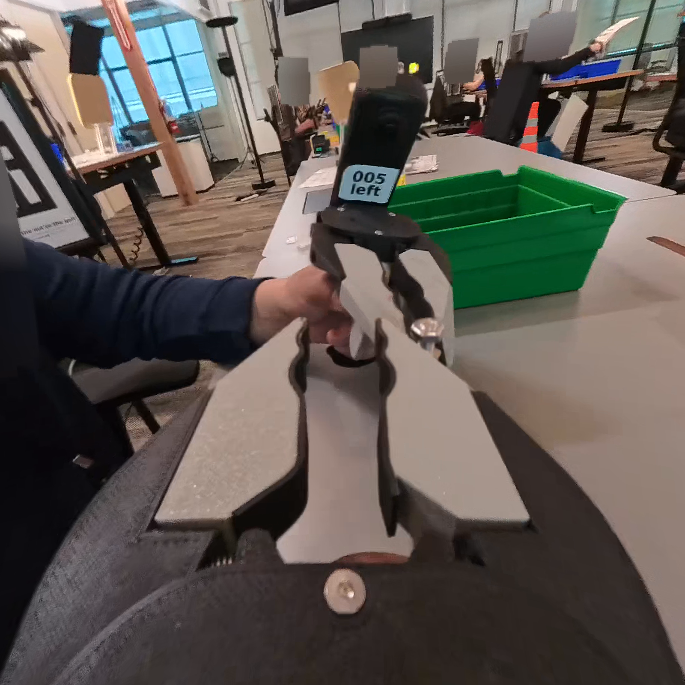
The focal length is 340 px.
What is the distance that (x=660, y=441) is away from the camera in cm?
23.6

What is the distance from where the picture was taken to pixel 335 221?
0.241 m

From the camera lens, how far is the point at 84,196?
160.1cm

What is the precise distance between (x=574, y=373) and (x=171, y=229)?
4610 millimetres

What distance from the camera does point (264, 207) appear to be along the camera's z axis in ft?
14.301

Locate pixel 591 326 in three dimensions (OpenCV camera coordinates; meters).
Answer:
(0.251, -0.016, 0.348)

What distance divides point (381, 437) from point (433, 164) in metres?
1.228

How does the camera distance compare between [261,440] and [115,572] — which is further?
[261,440]

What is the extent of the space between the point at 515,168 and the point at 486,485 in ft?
3.530

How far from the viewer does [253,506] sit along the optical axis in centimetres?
6.4

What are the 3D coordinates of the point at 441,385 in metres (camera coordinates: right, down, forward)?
(0.028, 0.012, 0.096)

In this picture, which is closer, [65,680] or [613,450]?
[65,680]

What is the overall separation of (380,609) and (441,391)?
0.186 feet

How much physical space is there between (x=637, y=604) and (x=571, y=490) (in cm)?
2.0

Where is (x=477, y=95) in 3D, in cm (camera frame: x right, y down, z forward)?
(190.8, -347.9, 497.6)

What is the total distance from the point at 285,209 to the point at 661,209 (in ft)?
2.547

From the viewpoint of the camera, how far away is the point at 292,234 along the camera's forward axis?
744mm

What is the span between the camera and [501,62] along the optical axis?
14.167ft

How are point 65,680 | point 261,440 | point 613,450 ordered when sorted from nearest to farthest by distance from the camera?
point 65,680
point 261,440
point 613,450

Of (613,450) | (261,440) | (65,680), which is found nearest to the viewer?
(65,680)

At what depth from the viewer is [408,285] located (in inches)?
8.34

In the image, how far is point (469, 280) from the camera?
38.2 cm
